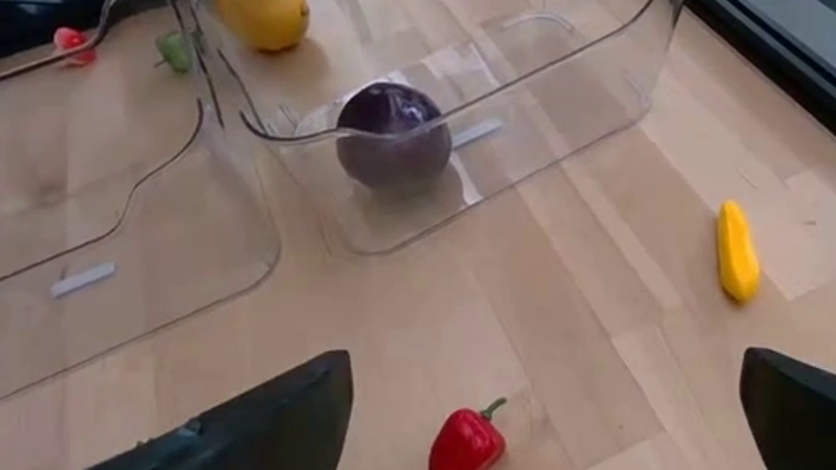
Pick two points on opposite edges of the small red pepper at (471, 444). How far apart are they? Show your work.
Real span ~ 3.3 cm
Edge pixels: (433, 444), (505, 444)
Span in the image = 505 - 433 = 72 px
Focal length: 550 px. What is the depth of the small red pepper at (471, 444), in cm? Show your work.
Depth = focal length * real span / span in the image = 550 * 3.3 / 72 = 25.2 cm
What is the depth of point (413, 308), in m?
0.310
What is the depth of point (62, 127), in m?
0.425
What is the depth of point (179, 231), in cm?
35.6
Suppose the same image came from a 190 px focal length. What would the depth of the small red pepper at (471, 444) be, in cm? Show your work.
Depth = focal length * real span / span in the image = 190 * 3.3 / 72 = 8.7 cm
